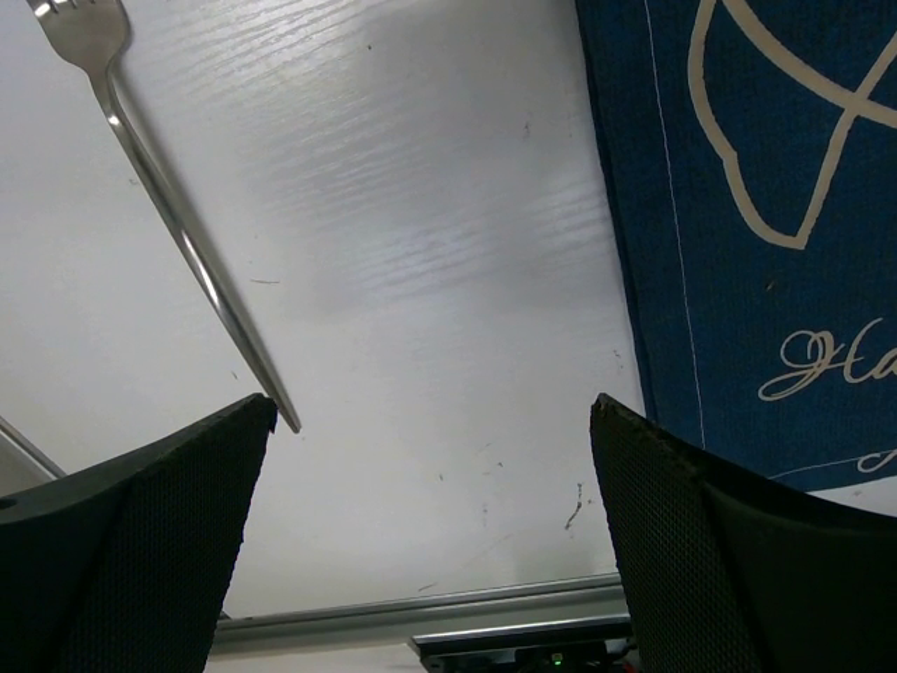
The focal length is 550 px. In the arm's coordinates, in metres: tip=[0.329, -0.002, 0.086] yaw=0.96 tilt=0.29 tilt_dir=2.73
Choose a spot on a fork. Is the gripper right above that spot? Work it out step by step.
Fork: at (88, 31)
Spot straight below the gripper: (445, 274)
Error right in the image ≈ -0.108 m
Error up in the image ≈ 0.082 m
Image right, in the arm's axes = (cos(yaw), sin(yaw)) = (cos(0.96), sin(0.96)) = (0.574, 0.819)
Image up, in the arm's axes = (-sin(yaw), cos(yaw)) = (-0.819, 0.574)
Move = error right × image right + error up × image up = -0.108 × (0.574, 0.819) + 0.082 × (-0.819, 0.574) = (-0.129, -0.041) m
Target = tip + move = (0.329, -0.002) + (-0.129, -0.041) = (0.200, -0.043) m
Distance to move = √((-0.129)² + (-0.041)²) = 0.135 m
Lined up (within 0.02 m)? 0.135 ≥ 0.02, so no
